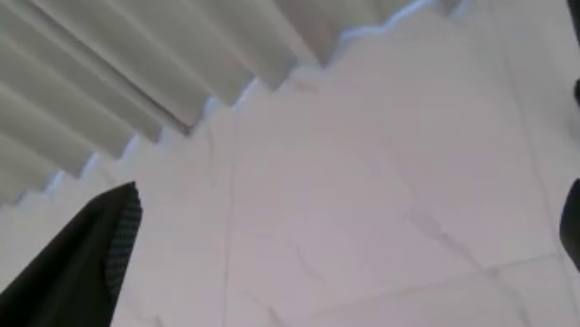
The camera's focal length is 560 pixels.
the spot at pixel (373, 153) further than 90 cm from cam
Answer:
Yes
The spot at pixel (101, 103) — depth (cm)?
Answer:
181 cm
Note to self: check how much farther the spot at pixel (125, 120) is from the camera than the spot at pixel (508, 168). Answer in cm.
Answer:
69 cm
